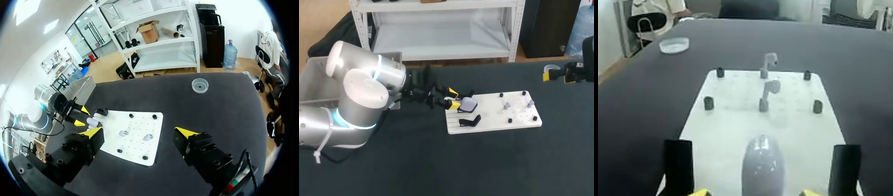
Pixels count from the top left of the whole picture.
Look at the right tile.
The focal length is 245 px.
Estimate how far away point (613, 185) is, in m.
0.178
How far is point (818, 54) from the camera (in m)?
0.444
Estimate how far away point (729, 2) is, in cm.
161.3
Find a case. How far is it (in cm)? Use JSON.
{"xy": [763, 179], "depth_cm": 11.7}
